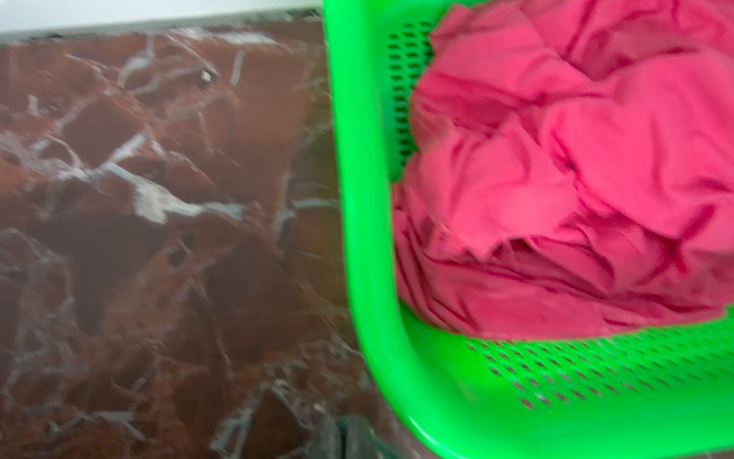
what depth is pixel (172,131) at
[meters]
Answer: Depth: 0.213 m.
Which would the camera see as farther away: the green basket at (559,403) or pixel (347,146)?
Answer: Farther: the green basket at (559,403)
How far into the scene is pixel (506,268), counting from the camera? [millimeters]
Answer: Close to 218 mm.
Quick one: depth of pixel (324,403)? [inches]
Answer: Maybe 8.5 in.
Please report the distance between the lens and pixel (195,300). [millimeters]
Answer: I'd estimate 208 mm.
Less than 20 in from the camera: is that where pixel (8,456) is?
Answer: Yes.
